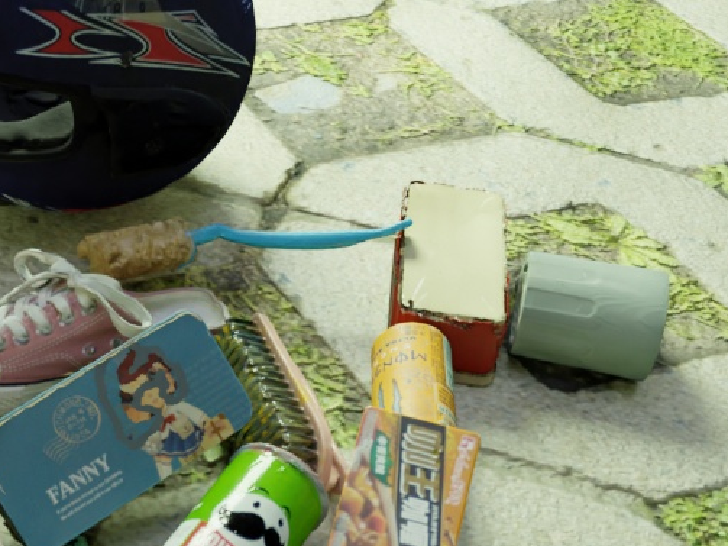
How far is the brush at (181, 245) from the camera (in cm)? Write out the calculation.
Opposite edges: (89, 269), (407, 218)
True size parallel to the image plane ≈ 24.1 cm
Size in the image = sqrt((407 - 89)^2 + (269 - 218)^2) = 322 px
Focal length ≈ 1330 px
Distance from the camera = focal length * true size / size in the image = 1330 * 24.1 / 322 = 99.5 cm
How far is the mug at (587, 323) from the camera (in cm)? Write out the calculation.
Opposite edges: (511, 304), (664, 329)
True size parallel to the image plane ≈ 11.8 cm
Size in the image = sqrt((664 - 511)^2 + (329 - 304)^2) = 155 px
Distance from the camera = focal length * true size / size in the image = 1330 * 11.8 / 155 = 101.3 cm
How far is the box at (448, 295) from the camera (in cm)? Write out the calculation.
Opposite edges: (476, 189), (458, 381)
True size parallel to the image plane ≈ 14.7 cm
Size in the image = sqrt((476 - 458)^2 + (381 - 189)^2) = 193 px
Distance from the camera = focal length * true size / size in the image = 1330 * 14.7 / 193 = 101.3 cm
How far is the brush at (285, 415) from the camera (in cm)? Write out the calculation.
Opposite edges: (242, 318), (331, 496)
True size parallel to the image plane ≈ 13.5 cm
Size in the image = sqrt((331 - 242)^2 + (496 - 318)^2) = 199 px
Distance from the camera = focal length * true size / size in the image = 1330 * 13.5 / 199 = 90.2 cm
